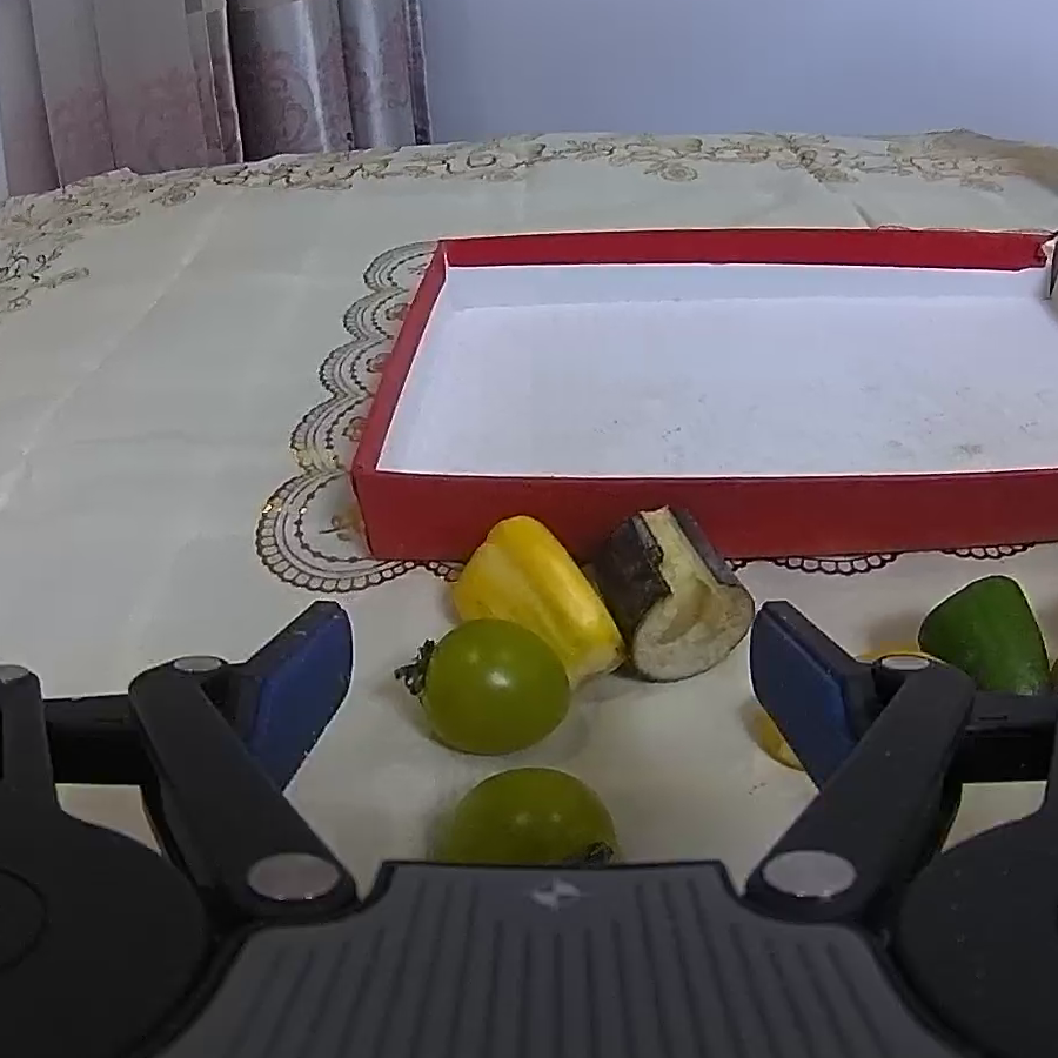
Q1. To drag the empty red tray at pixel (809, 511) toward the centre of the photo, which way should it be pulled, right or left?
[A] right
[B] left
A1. B

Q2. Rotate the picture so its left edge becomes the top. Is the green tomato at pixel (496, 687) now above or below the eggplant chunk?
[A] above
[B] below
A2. A

